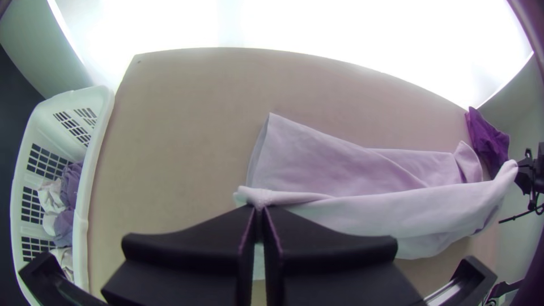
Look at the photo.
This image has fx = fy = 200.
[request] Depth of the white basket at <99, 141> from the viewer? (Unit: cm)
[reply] The depth is 22.4 centimetres.
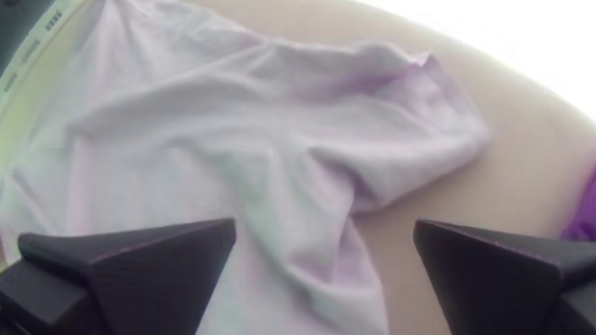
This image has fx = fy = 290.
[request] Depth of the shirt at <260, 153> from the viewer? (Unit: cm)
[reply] The depth is 21.6 centimetres.
